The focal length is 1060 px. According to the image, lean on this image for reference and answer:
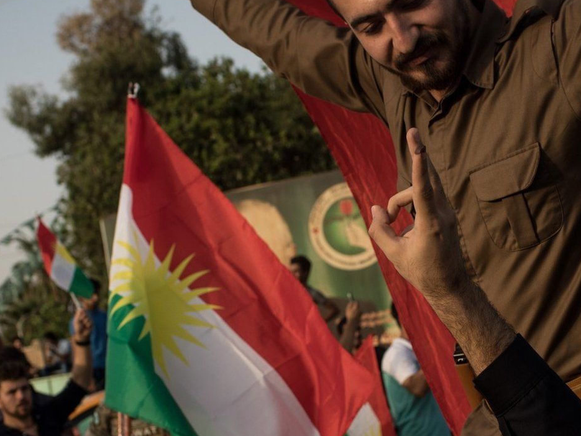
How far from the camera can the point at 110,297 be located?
558 cm

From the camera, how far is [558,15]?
222 cm

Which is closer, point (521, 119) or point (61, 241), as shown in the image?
point (521, 119)

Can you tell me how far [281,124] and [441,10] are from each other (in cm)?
2372

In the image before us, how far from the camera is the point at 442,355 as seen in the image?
3.35 m

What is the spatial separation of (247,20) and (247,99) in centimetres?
2273

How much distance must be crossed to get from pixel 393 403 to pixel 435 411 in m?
0.31

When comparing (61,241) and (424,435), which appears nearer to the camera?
(424,435)

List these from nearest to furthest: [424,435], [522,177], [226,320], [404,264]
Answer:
[404,264], [522,177], [226,320], [424,435]

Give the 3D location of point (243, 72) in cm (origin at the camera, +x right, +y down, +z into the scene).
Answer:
(-111, -349, 2610)

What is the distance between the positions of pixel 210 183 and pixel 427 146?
3.41 m

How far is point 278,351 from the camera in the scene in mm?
5406

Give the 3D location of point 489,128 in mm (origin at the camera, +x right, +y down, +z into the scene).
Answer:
(425, -192, 2248)

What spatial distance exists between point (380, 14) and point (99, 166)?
26683 millimetres

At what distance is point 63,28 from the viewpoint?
36.3 m

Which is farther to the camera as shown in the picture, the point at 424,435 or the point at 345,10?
the point at 424,435

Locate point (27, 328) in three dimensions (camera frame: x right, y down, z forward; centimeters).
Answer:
(-732, 310, 3086)

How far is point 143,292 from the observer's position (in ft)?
18.5

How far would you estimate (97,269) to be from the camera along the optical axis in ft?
91.1

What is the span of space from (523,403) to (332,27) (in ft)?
4.74

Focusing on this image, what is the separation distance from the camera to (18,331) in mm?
28064

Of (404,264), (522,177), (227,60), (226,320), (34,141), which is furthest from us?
(34,141)

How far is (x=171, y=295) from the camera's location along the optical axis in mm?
5581
